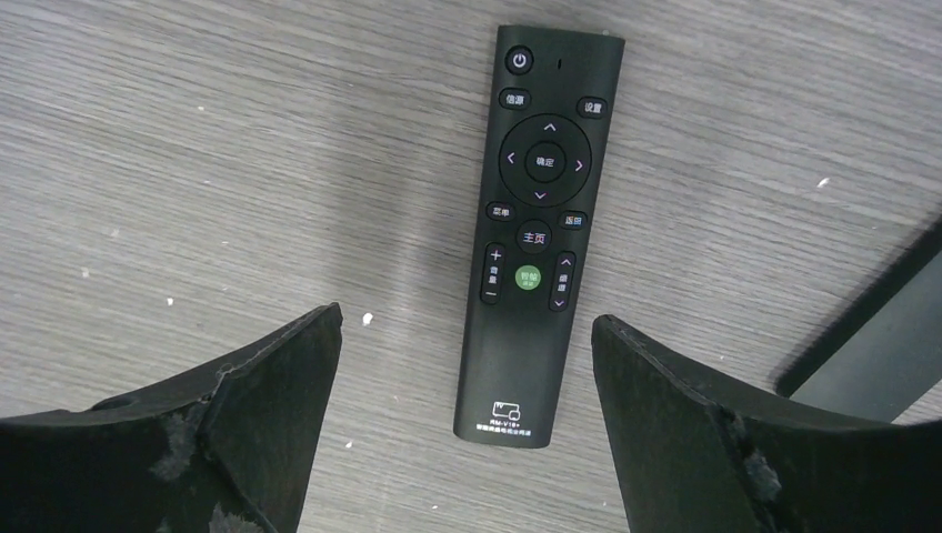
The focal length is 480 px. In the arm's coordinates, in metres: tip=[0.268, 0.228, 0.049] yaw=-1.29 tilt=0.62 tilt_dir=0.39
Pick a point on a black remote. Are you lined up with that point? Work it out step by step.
Black remote: pixel (542, 233)
Where the gripper would land if it went straight down: (470, 296)
Error right in the image ~ 0.025 m
Error up in the image ~ 0.024 m
Image right, in the arm's axes = (cos(yaw), sin(yaw)) = (cos(-1.29), sin(-1.29)) = (0.277, -0.961)
Image up, in the arm's axes = (-sin(yaw), cos(yaw)) = (0.961, 0.277)
Move = error right * image right + error up * image up = 0.025 * (0.277, -0.961) + 0.024 * (0.961, 0.277) = (0.030, -0.017) m
Goal = tip + move = (0.268, 0.228) + (0.030, -0.017) = (0.298, 0.211) m
Distance to move = sqrt(0.030**2 + (-0.017)**2) = 0.034 m
Lined up (within 0.02 m)? 0.034 >= 0.02, so no
